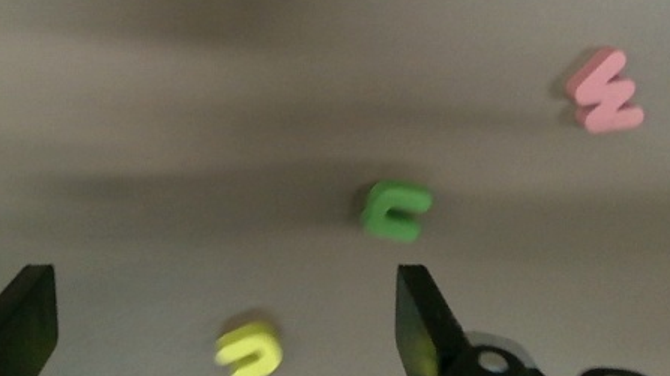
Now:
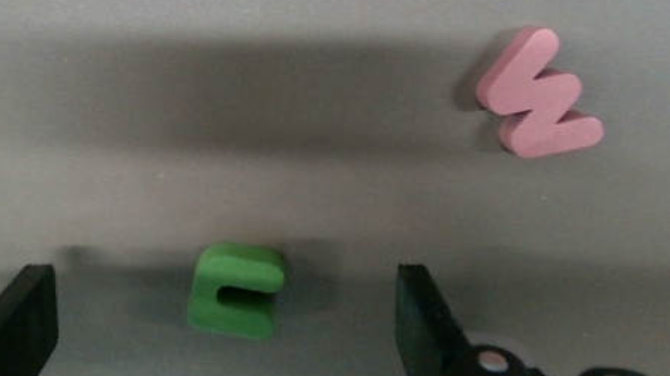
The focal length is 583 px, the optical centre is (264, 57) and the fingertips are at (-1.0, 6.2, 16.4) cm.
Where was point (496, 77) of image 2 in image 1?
[583, 80]
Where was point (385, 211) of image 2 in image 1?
[495, 162]
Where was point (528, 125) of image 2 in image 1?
[597, 112]
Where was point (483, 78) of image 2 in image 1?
[571, 79]
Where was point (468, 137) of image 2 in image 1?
[554, 116]
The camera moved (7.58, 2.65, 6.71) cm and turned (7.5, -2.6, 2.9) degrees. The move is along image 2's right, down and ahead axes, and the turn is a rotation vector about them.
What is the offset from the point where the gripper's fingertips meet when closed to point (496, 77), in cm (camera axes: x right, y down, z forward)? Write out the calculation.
In image 1: (583, 80)
Lens distortion: small
Corrected for the turn = (583, 80) rotated by (-7.5, 2.6, -2.9) degrees = (625, 141)
Shift in x = 625 - 496 = 129 px
Pixels from centre = 625 - 264 = 361 px
Depth = (focal length · move right - pixels from centre · move ahead) / shift = (583 · 7.58 - 361 · 6.71) / 129 = (4419.14 - 2422.31) / 129 = 1996.83 / 129 = 15.5 cm
Right of the camera = (x - centre x) · depth / focal length = (496 - 264) · 15.5 / 583 = 6.2 cm
Down from the camera = (y - centre y) · depth / focal length = (77 - 57) · 15.5 / 583 = 0.5 cm
Offset = (right, down, depth) - fingertips = (6.2, 0.5, 15.5) - (-1.0, 6.2, 16.4) = (7.2, -5.7, -0.9) cm
Would closing now pinch that exact spot? no
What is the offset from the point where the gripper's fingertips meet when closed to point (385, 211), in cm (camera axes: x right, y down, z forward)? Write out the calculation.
In image 1: (495, 162)
Lens distortion: small
Corrected for the turn = (495, 162) rotated by (-7.5, 2.6, -2.9) degrees = (542, 233)
Shift in x = 542 - 385 = 157 px
Pixels from centre = 542 - 264 = 278 px
Depth = (focal length · move right - pixels from centre · move ahead) / shift = (583 · 7.58 - 278 · 6.71) / 157 = (4419.14 - 1865.38) / 157 = 2553.76 / 157 = 16.3 cm
Right of the camera = (x - centre x) · depth / focal length = (385 - 264) · 16.3 / 583 = 3.4 cm
Down from the camera = (y - centre y) · depth / focal length = (211 - 57) · 16.3 / 583 = 4.3 cm
Offset = (right, down, depth) - fingertips = (3.4, 4.3, 16.3) - (-1.0, 6.2, 16.4) = (4.4, -1.9, -0.1) cm
Would closing now pinch that exact spot? no
